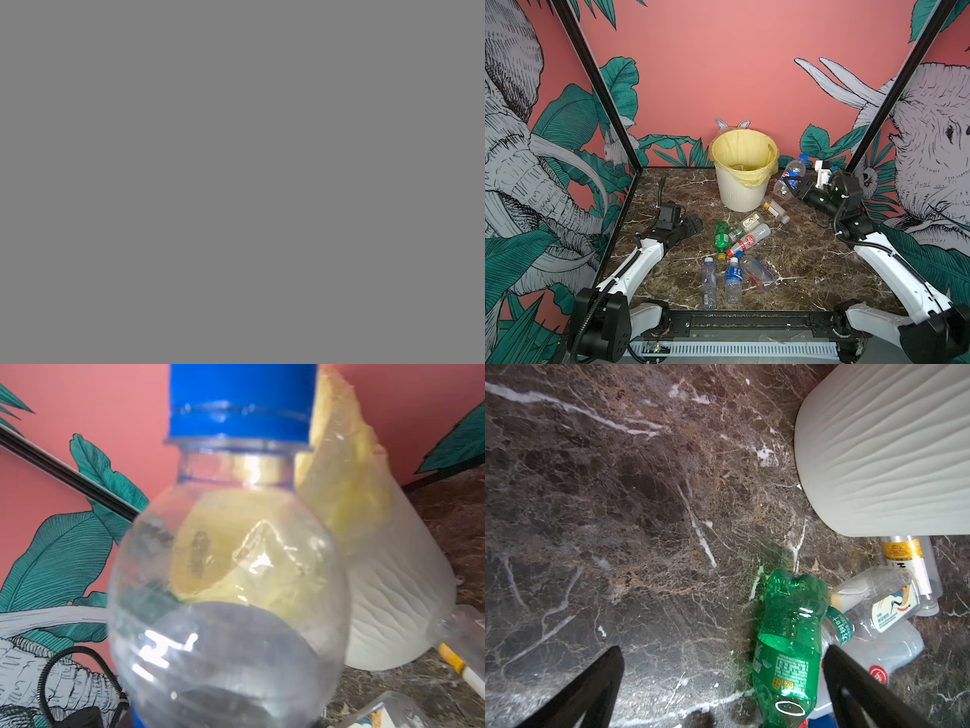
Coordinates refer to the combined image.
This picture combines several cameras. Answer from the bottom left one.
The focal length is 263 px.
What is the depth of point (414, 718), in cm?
28.1
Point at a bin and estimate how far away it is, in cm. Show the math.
Location: (404, 602)
Opposite edges: (330, 368), (412, 660)
Size in the image = √((412 − 330)² + (660 − 368)²) = 303 px
Actual size ≈ 32.6 cm
Distance from the camera = focal length × actual size ÷ size in the image = 263 × 32.6 ÷ 303 = 28.3 cm
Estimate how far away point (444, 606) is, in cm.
30.2
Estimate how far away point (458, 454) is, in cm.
41.8
